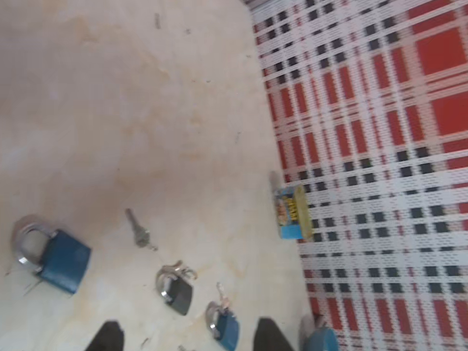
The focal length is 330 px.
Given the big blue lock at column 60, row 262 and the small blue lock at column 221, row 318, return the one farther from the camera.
The small blue lock.
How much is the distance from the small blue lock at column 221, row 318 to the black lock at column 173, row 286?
~106 millimetres.
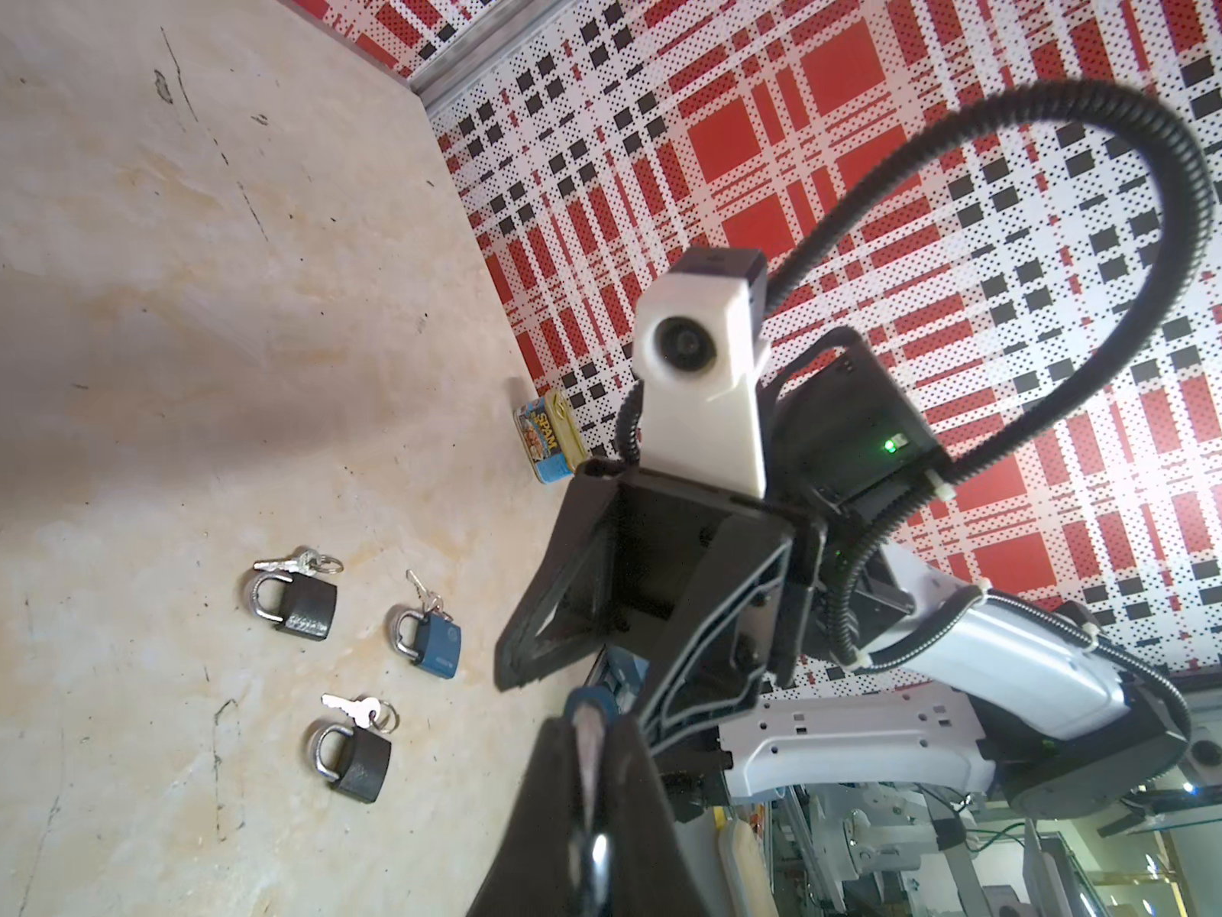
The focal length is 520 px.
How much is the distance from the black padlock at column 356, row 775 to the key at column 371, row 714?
~36 millimetres.
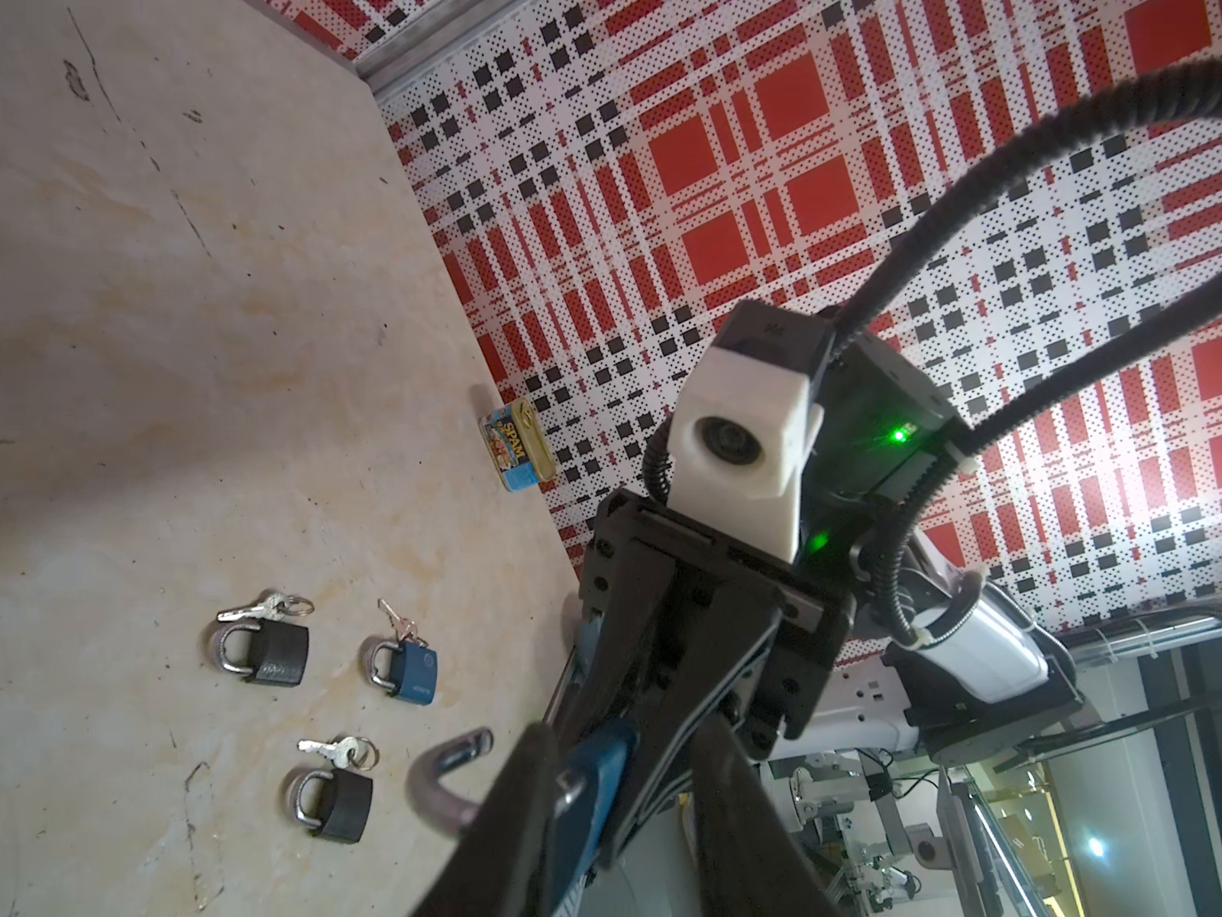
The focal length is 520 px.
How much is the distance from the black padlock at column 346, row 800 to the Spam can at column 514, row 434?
~380 millimetres.
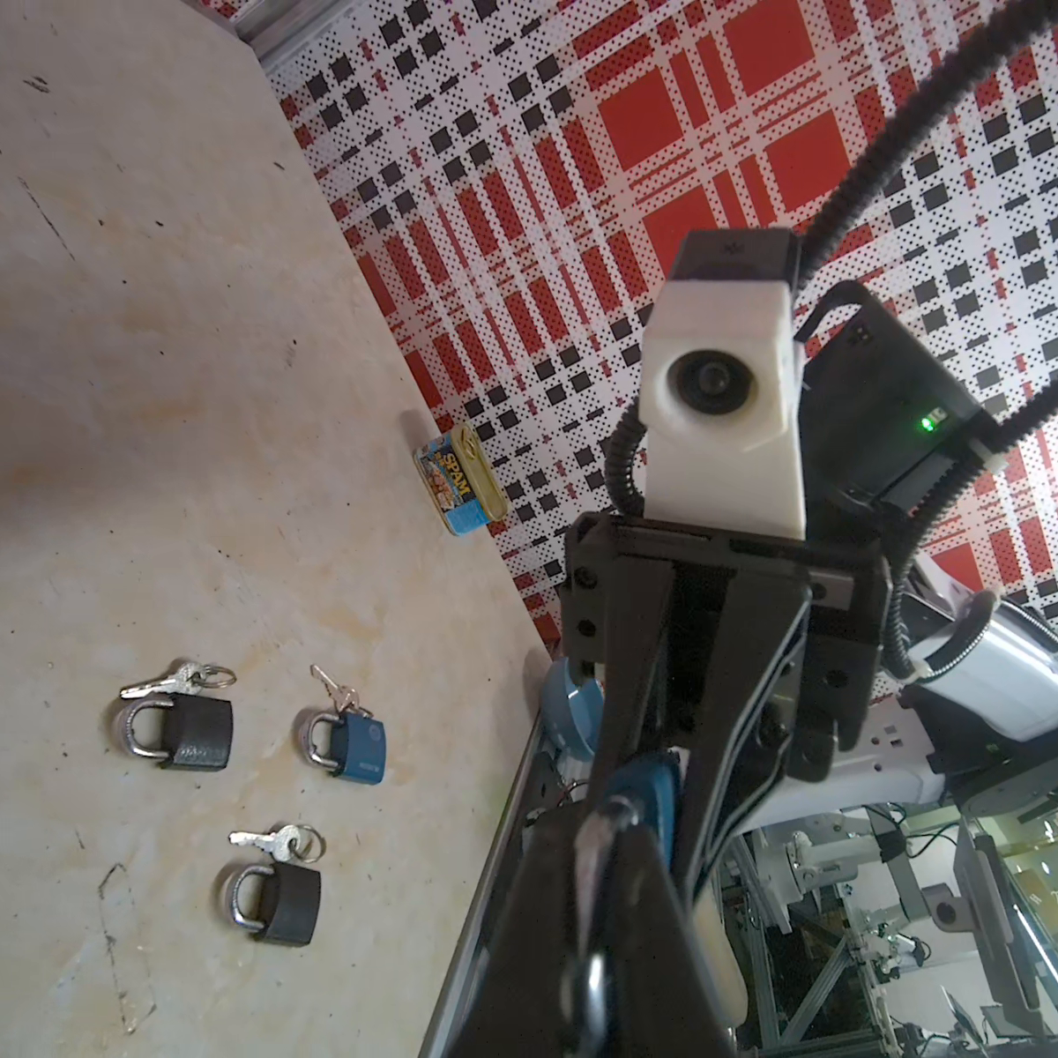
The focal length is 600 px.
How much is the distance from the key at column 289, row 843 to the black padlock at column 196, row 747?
~76 millimetres.
